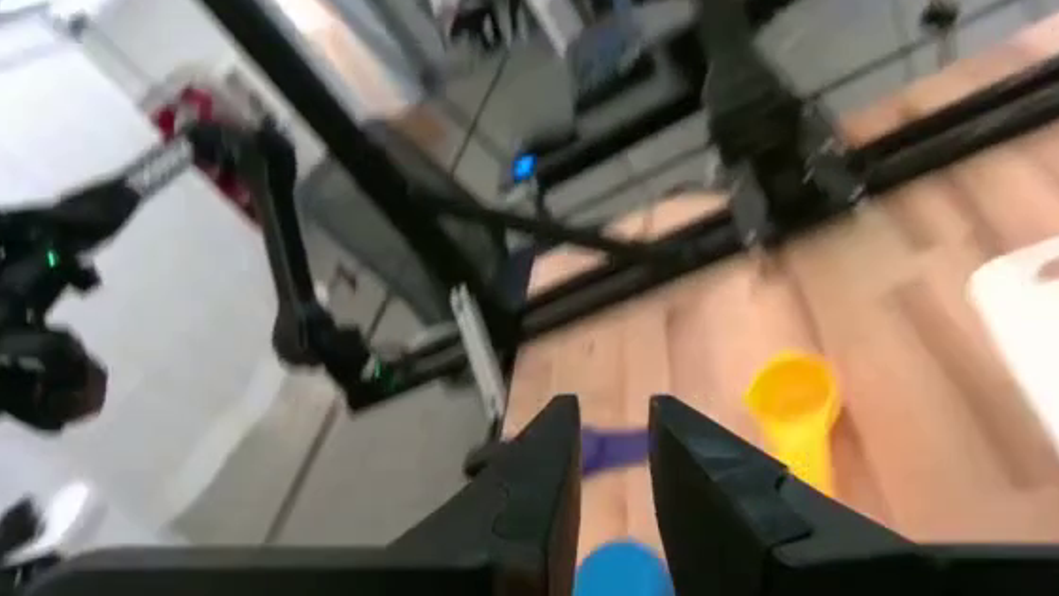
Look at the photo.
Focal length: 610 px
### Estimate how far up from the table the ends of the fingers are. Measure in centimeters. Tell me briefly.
The tips are 31.8 centimetres up.

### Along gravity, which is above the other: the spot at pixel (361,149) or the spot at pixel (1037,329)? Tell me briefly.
The spot at pixel (361,149) is higher.

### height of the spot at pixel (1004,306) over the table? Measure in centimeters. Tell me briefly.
Its height is 5.8 centimetres.

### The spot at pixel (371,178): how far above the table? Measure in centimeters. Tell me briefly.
Its height is 26.0 centimetres.

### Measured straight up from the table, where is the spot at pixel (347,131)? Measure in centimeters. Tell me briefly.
Its height is 30.9 centimetres.

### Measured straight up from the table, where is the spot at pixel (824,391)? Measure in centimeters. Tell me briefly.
It's 2.7 centimetres up.

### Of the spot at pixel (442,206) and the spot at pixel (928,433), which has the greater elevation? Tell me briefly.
It's the spot at pixel (442,206).

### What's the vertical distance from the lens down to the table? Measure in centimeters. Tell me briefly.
The camera is at 39.3 centimetres.

